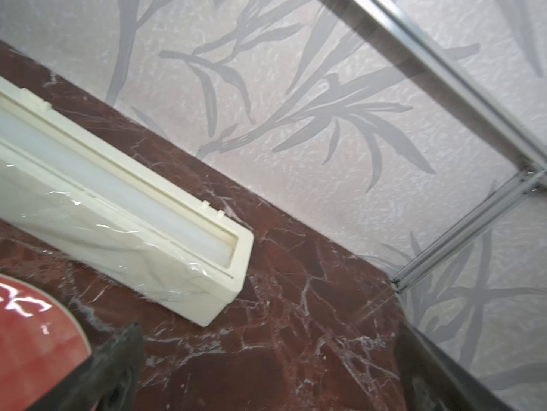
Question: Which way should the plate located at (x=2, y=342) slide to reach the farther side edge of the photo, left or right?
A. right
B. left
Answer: A.

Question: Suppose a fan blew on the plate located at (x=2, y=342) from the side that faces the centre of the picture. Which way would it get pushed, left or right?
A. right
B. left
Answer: B.

